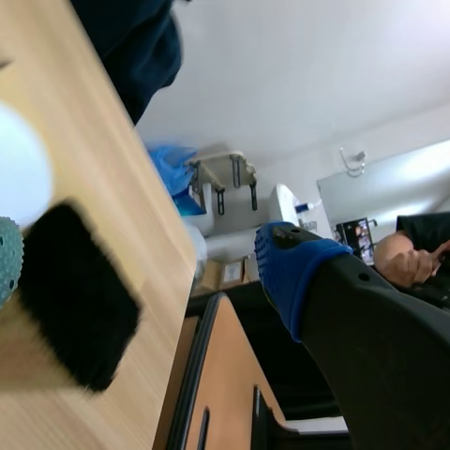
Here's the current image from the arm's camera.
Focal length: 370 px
The z-distance from the camera to the black furry cloth @ <73, 291> is 20.3 cm.
The true length of the black furry cloth @ <73, 291>, not its pixel size, is 9.6 cm.
